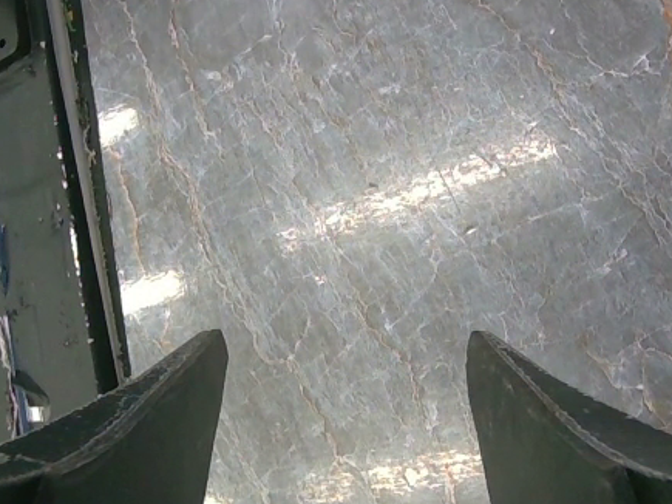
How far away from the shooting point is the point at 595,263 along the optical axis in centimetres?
23.7

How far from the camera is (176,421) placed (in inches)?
4.27

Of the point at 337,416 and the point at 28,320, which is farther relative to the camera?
the point at 28,320

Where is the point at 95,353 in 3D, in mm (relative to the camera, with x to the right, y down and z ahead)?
(-137, 58, 346)

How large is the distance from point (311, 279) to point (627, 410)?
0.147 metres

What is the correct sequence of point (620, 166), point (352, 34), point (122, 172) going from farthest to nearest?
point (122, 172)
point (352, 34)
point (620, 166)

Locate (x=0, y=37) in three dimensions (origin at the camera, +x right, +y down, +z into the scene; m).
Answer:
(-0.212, -0.135, 0.388)

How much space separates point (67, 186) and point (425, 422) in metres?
0.252

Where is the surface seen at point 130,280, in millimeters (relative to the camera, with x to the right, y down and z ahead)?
(-114, 16, 339)

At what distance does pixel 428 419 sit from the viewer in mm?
260

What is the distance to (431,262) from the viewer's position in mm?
265

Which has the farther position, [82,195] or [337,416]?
[82,195]

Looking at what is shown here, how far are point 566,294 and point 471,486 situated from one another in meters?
0.089

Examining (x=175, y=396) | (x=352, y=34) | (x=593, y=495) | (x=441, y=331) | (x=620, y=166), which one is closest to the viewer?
(x=593, y=495)

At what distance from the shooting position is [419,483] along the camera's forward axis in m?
0.259

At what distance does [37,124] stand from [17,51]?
4.9 cm

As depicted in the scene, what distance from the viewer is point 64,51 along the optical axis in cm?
38.0

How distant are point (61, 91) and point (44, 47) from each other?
0.031 metres

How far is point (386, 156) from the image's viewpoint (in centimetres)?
27.9

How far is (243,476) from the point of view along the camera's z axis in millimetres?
297

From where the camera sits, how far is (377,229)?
0.278 meters

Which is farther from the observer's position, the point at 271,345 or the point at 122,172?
the point at 122,172

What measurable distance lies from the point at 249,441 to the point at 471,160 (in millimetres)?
171
